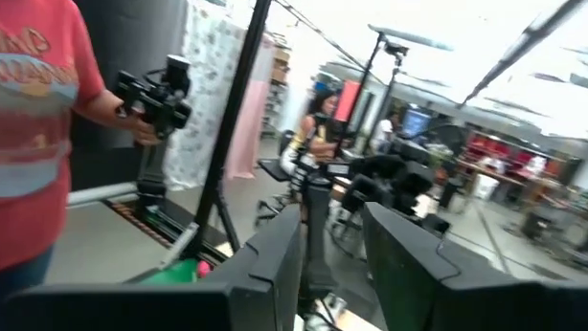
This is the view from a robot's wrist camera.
**Question:** distance from camera to pixel [107, 167]? No need to be exact. Spell it out.
**Answer:** Two hundred fifty-four centimetres

**Question:** Estimate depth: pixel [101, 31]. No need to be exact. Spell it out.
**Answer:** Two hundred centimetres

**Question:** What is the Euclidean distance between pixel [187, 266] and pixel [101, 31]? No need to be exact. Spell it out.
**Answer:** One hundred eighty-six centimetres

